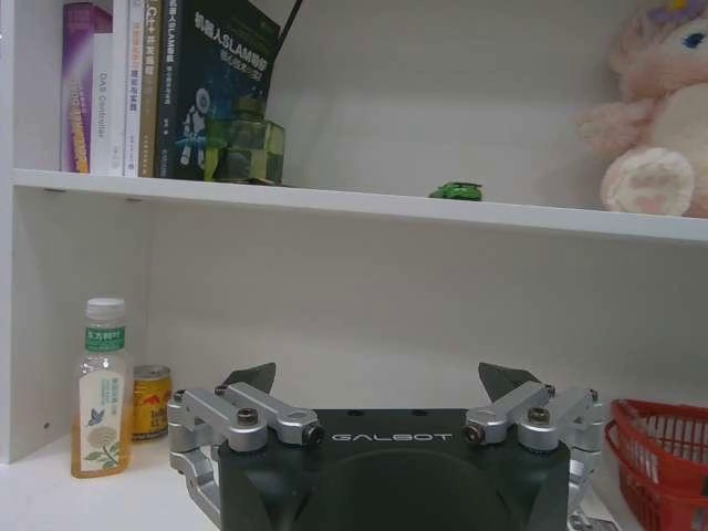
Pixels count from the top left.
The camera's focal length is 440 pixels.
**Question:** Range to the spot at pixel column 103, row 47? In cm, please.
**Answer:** 50.4 centimeters

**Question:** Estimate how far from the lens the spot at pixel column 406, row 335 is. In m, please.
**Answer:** 0.643 meters

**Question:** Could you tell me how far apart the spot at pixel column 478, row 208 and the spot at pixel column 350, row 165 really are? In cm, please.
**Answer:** 29.9 centimeters

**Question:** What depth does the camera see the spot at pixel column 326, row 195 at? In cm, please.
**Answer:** 40.7 centimeters

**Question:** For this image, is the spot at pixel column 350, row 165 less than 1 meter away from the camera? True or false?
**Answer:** true

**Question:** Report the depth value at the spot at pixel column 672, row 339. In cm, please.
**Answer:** 57.5 centimeters

